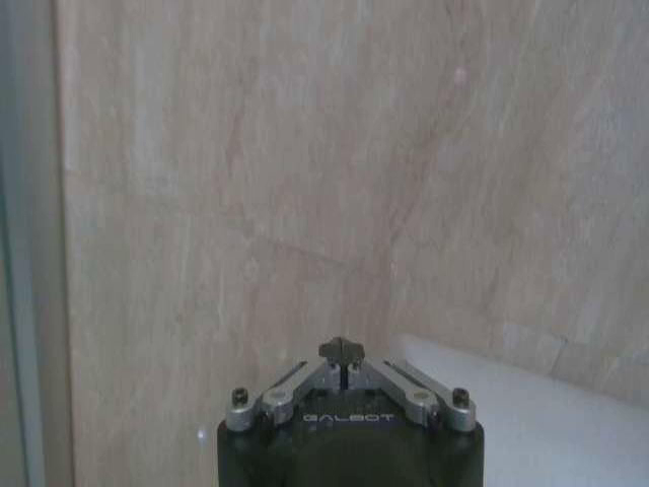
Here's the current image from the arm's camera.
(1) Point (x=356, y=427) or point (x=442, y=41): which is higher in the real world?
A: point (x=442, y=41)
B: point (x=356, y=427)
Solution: B
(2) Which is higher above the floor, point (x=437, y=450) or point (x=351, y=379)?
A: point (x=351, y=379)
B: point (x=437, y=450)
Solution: B
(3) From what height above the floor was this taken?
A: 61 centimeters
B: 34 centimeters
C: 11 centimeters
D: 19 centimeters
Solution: B
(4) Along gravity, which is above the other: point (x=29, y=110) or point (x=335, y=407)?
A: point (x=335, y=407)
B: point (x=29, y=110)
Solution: A
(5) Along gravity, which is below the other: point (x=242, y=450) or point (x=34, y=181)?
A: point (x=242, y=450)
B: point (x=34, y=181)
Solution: B
